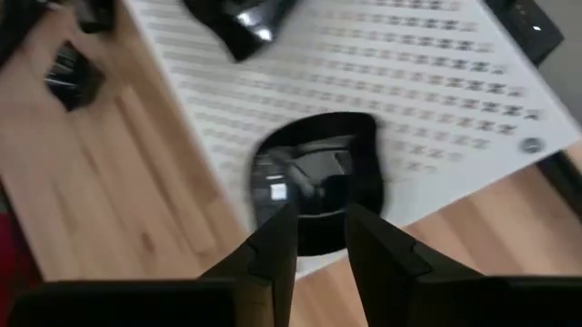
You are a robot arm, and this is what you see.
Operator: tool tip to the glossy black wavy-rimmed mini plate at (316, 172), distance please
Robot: 3.0 in.
